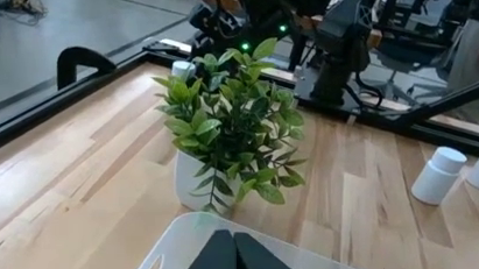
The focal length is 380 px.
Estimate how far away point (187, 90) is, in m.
0.35
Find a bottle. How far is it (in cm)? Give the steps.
Position in the image: (430, 188)
Edges: (422, 200), (454, 150)
Apparent size = √((454 - 422)² + (200 - 150)²) = 59 px
Actual size ≈ 7.5 cm
Depth = focal length · actual size / apparent size = 380 · 7.5 / 59 = 48.3 cm
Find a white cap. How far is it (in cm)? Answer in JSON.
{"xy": [449, 160], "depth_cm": 47.3}
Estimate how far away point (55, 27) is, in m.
3.60
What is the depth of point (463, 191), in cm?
54.9
